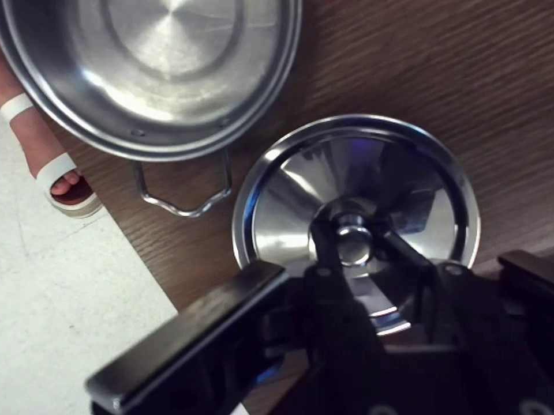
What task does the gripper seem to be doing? It seems to be grasping the pot lid by its knob.
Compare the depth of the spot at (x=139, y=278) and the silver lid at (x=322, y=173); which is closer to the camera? Pretty sure it's the silver lid at (x=322, y=173).
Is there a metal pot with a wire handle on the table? Yes, a metal pot with a wire handle is on the table.
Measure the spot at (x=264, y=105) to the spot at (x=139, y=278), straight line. My estimate is 96.5 cm.
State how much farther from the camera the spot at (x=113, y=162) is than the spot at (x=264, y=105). Estimated 4.1 cm.
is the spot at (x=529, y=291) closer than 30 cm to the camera Yes
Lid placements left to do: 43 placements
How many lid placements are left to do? There are 43 placements left to do.
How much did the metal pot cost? The photo can't show that.
